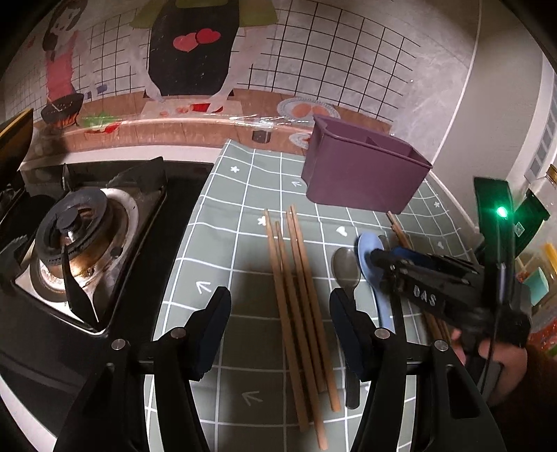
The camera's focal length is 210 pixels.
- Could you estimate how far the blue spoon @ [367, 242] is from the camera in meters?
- 0.236m
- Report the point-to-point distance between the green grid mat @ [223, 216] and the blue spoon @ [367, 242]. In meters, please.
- 0.171m
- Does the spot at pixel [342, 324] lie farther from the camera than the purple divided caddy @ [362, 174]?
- no
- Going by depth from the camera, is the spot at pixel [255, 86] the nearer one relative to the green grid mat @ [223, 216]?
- no
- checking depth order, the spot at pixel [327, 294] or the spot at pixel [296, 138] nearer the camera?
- the spot at pixel [327, 294]
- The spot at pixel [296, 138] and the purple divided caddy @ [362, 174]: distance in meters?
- 0.161m
